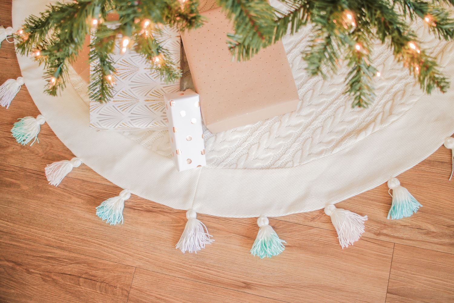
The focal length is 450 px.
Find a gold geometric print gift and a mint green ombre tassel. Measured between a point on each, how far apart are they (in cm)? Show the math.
Gold geometric print gift: at (137, 91), depth ≈ 113.7 cm
Mint green ombre tassel: at (266, 241), depth ≈ 111.1 cm
Offset across the image ≈ 49.3 cm
Depth offset = 113.7 − 111.1 = 2.6 cm
Total distance = √(offset across the image² + depth offset²) = √(49.3² + 2.6²) = 49.4 cm
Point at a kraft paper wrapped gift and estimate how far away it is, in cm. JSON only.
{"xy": [236, 78], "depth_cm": 108.5}
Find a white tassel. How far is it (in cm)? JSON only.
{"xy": [193, 234], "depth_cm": 112.8}
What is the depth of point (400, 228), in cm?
112.9
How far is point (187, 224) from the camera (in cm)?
114.1
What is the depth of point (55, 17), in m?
0.76
